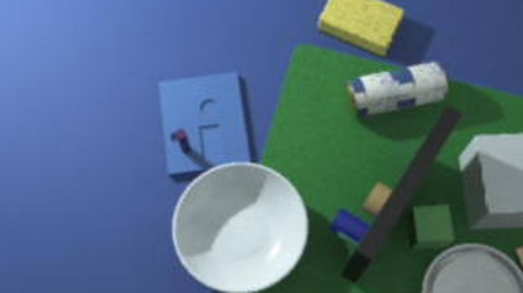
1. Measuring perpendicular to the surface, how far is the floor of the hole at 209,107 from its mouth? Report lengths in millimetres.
4
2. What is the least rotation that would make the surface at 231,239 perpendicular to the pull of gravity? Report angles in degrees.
0
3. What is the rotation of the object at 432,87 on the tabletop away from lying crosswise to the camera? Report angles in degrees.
12
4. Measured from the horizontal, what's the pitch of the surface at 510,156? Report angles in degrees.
0
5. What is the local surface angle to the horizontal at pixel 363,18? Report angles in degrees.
0
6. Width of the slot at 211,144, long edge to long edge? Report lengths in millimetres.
28
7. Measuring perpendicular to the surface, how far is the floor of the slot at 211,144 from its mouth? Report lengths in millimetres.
4
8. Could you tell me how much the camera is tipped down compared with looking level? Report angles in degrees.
69
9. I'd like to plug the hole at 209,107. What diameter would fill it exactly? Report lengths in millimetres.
26
